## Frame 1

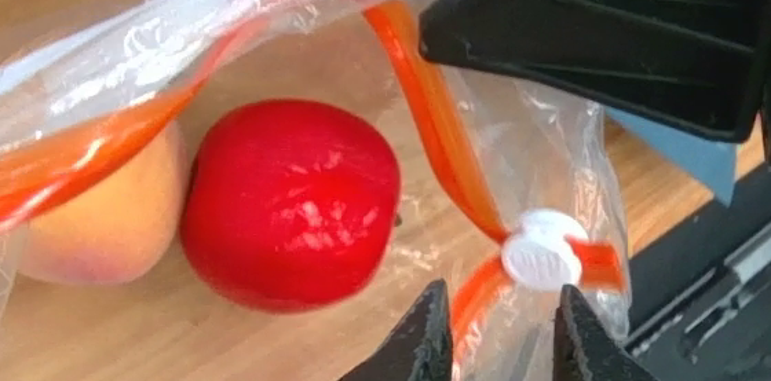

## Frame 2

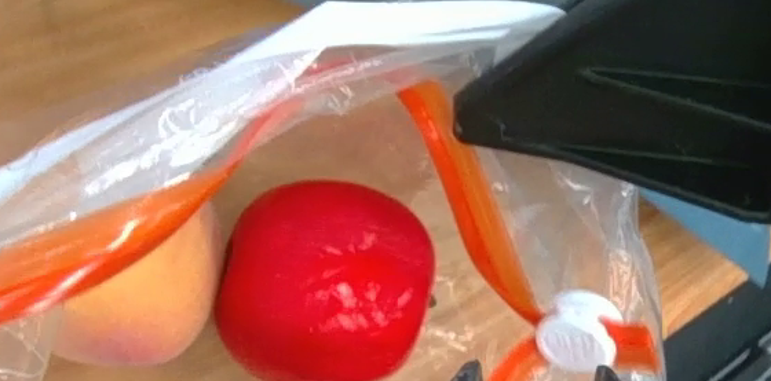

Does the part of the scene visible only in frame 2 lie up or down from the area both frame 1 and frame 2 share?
up
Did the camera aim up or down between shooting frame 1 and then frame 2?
up
